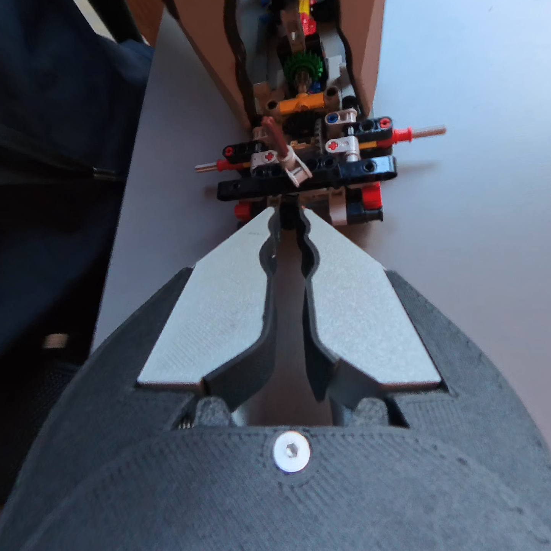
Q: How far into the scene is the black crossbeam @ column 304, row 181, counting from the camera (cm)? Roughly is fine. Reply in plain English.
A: The black crossbeam @ column 304, row 181 sits about 13 centimetres away.
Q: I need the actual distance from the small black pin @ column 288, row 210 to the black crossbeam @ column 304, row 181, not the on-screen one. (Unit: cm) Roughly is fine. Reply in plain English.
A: It comes to 2 centimetres.
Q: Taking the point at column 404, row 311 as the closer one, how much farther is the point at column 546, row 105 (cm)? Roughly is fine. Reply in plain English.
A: Around 5 centimetres deeper.
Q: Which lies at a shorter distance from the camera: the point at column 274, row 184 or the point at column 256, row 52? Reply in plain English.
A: Looks like the point at column 274, row 184.
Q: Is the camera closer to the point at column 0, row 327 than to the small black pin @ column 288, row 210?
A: No.
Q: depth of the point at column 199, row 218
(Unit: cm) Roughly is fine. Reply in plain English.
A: Estimated at 19 centimetres.
